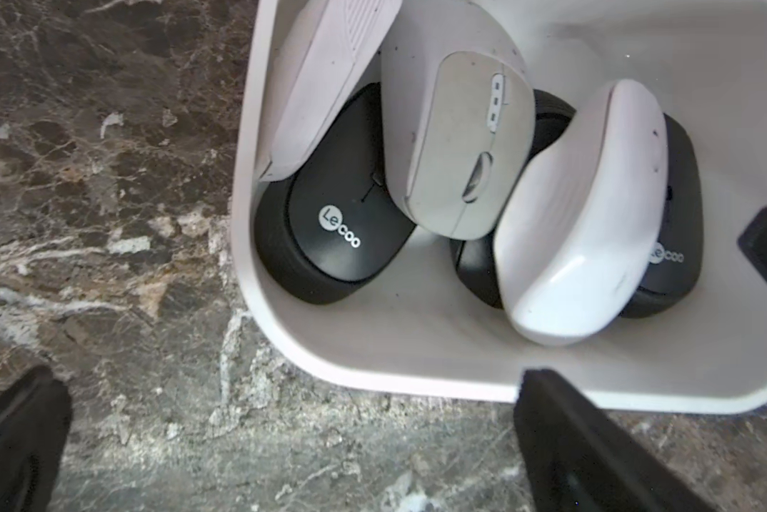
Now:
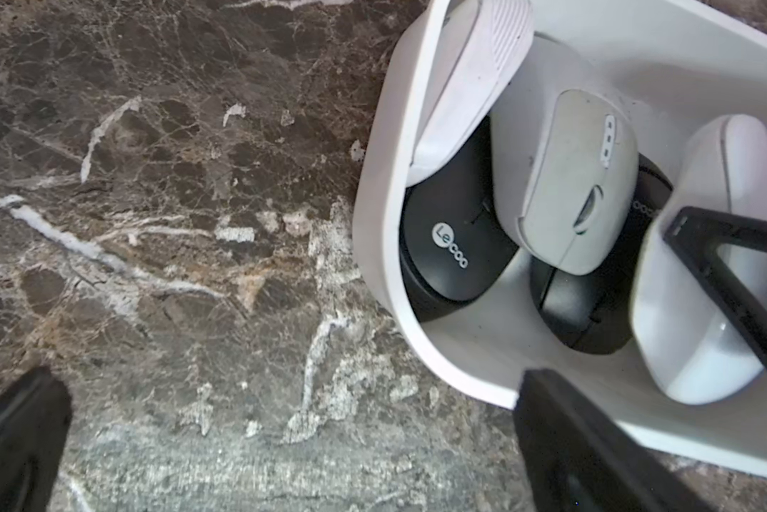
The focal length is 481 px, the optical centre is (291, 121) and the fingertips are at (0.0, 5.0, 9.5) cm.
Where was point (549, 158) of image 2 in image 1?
[432, 131]
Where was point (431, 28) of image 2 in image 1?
[263, 15]
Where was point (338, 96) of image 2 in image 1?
[222, 86]
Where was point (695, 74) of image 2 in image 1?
out of view
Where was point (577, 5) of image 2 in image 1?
out of view
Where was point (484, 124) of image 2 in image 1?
[365, 99]
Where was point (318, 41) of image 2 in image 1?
[193, 31]
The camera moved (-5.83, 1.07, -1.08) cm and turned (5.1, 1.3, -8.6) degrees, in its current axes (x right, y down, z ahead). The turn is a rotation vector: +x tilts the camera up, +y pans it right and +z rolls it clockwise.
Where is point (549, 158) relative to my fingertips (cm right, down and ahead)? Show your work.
Same point in image 1: (432, 131)
Lens distortion: small
Without the rotation = (432, 131) rotated by (-5.1, -1.3, 8.6) degrees = (415, 194)
Shift in x = 415 - 549 = -134 px
Pixels from centre = 415 - 291 = 124 px
Depth = (focal length * move right - pixels from centre * move ahead) / shift = (481 * (-5.83) - 124 * (-1.08)) / (-134) = (-2804.23 - (-133.92)) / (-134) = -2670.31 / (-134) = 19.9 cm
Right of the camera = (x - centre x) * depth / focal length = (549 - 291) * 19.9 / 481 = 10.7 cm
Down from the camera = (y - centre y) * depth / focal length = (158 - 121) * 19.9 / 481 = 1.5 cm
Offset = (right, down, depth) - fingertips = (10.7, 1.5, 19.9) - (0.0, 5.0, 9.5) = (10.7, -3.5, 10.4) cm
If I closed now, would that point be between the fingertips? no
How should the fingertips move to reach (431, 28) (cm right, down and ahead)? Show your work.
Same point in image 1: (263, 15)
Lens distortion: small
Without the rotation = (263, 15) rotated by (-5.1, -1.3, 8.6) degrees = (265, 55)
Shift in x = 265 - 431 = -166 px
Pixels from centre = 265 - 291 = -26 px
Depth = (focal length * move right - pixels from centre * move ahead) / shift = (481 * (-5.83) - (-26) * (-1.08)) / (-166) = (-2804.23 - 28.08) / (-166) = -2832.31 / (-166) = 17.1 cm
Right of the camera ≈ 5.0 cm
Down from the camera ≈ -3.1 cm
Offset = (right, down, depth) - fingertips = (5.0, -3.1, 17.1) - (0.0, 5.0, 9.5) = (5.0, -8.1, 7.6) cm
If I closed now, would that point be between the fingertips? no
